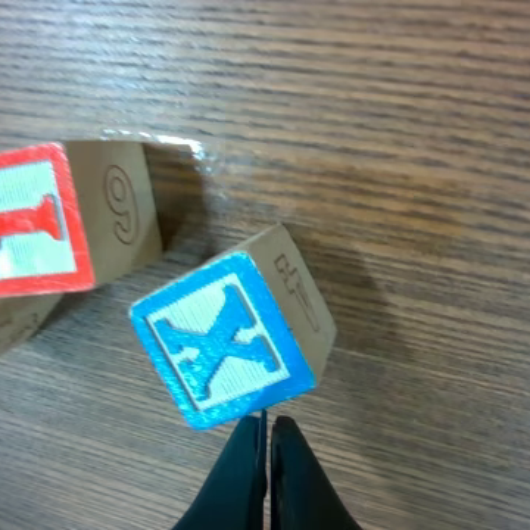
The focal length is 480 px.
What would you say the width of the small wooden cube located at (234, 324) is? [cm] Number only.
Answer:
3.9
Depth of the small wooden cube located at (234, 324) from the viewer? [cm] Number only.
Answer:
8.9
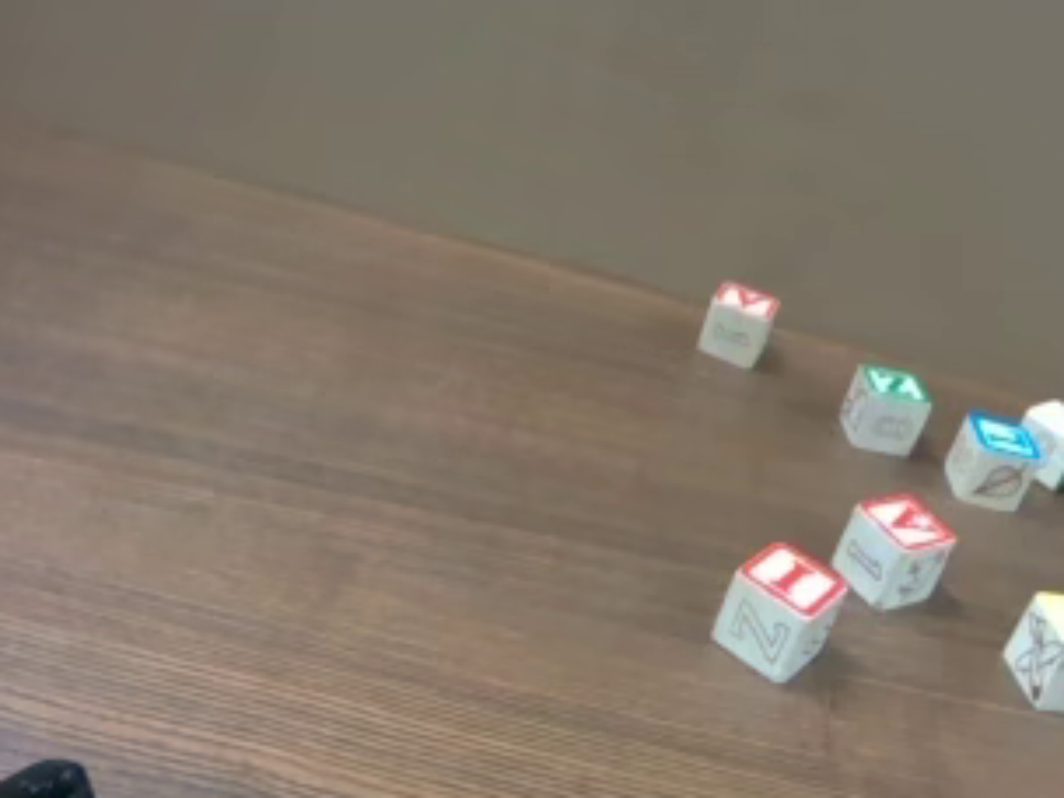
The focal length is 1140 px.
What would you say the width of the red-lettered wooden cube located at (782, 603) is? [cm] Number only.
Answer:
3.5
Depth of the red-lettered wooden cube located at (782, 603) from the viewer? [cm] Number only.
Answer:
36.7
